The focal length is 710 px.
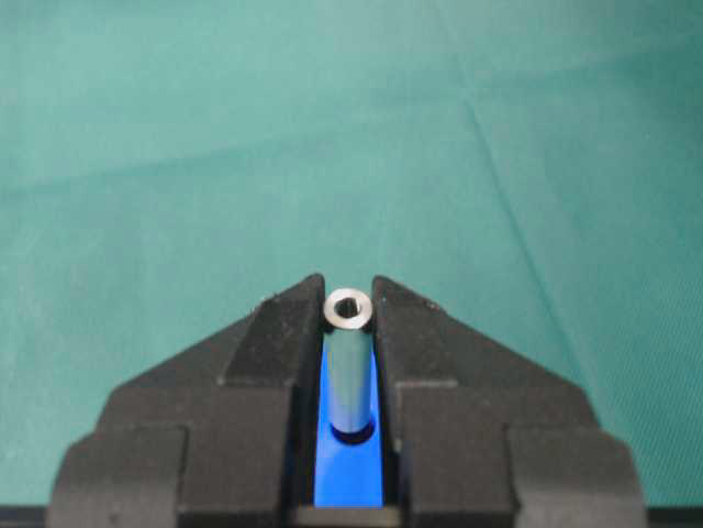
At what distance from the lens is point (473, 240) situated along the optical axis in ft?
0.977

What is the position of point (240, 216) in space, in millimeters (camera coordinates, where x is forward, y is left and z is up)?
(314, 47, 26)

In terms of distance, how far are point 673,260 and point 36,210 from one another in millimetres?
276

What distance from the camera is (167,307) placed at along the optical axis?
0.292 m

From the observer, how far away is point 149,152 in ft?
1.107

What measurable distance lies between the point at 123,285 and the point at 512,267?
0.161m

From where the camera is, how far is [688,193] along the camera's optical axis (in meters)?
0.301

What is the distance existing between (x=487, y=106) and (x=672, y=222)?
9.9 cm

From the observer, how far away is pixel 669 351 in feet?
0.870

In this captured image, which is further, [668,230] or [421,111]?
[421,111]

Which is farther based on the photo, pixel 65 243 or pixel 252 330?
pixel 65 243

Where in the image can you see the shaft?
(348, 363)

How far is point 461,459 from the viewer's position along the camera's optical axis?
3.15 inches

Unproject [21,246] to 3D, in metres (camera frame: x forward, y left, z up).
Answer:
(0.314, 0.143, 0.012)

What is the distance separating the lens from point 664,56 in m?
0.344

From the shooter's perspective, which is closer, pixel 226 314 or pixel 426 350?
pixel 426 350

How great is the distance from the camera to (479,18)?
36.8cm

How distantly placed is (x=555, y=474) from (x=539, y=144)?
0.866ft
